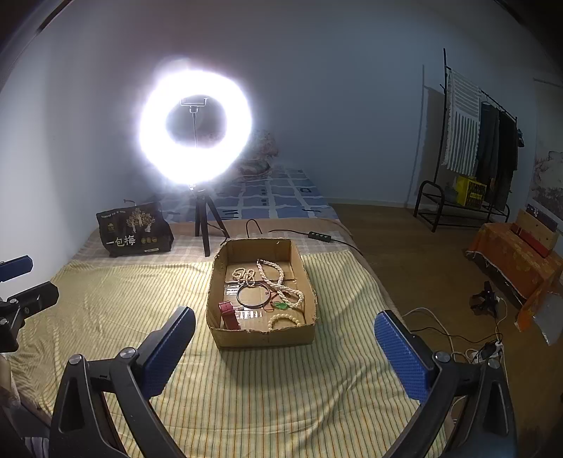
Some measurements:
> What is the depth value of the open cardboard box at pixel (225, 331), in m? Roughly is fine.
Maybe 0.29 meters.
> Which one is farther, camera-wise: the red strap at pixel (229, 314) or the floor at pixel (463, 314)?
The floor is farther.
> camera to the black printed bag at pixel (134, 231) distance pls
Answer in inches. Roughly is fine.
Roughly 21 inches.
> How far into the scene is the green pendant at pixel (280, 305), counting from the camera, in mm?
I'd estimate 411 millimeters.
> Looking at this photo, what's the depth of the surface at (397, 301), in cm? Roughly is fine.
That's 89 centimeters.
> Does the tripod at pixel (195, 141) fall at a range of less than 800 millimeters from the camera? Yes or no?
Yes
